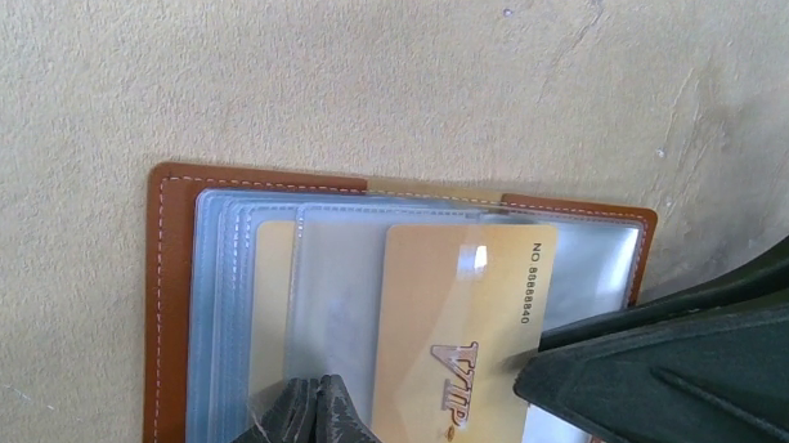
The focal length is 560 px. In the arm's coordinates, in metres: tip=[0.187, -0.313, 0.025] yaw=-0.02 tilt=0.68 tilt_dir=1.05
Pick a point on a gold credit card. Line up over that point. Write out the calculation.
Gold credit card: pixel (467, 273)
Spot straight below the gripper: (298, 365)
Gap right in the image ≈ 0.044 m
Gap up in the image ≈ 0.028 m
Image right, in the arm's axes = (cos(yaw), sin(yaw)) = (cos(-0.02), sin(-0.02)) = (1.000, -0.020)
Image up, in the arm's axes = (-sin(yaw), cos(yaw)) = (0.020, 1.000)
Move = gap right × image right + gap up × image up = 0.044 × (1.000, -0.020) + 0.028 × (0.020, 1.000) = (0.045, 0.027) m
New position = tip + move = (0.187, -0.313) + (0.045, 0.027) = (0.232, -0.286) m
Distance to move = √(0.045² + 0.027²) = 0.052 m
Lined up to begin with (within 0.02 m)? 0.052 ≥ 0.02, so no
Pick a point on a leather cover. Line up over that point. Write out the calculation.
Leather cover: pixel (179, 180)
Spot straight below the gripper: (298, 365)
Gap right in the image ≈ -0.031 m
Gap up in the image ≈ 0.053 m
Image right, in the arm's axes = (cos(yaw), sin(yaw)) = (cos(-0.02), sin(-0.02)) = (1.000, -0.020)
Image up, in the arm's axes = (-sin(yaw), cos(yaw)) = (0.020, 1.000)
Move = gap right × image right + gap up × image up = -0.031 × (1.000, -0.020) + 0.053 × (0.020, 1.000) = (-0.030, 0.054) m
New position = tip + move = (0.187, -0.313) + (-0.030, 0.054) = (0.157, -0.259) m
Distance to move = √((-0.030)² + 0.054²) = 0.062 m
Lined up to begin with (within 0.02 m)? 0.062 ≥ 0.02, so no
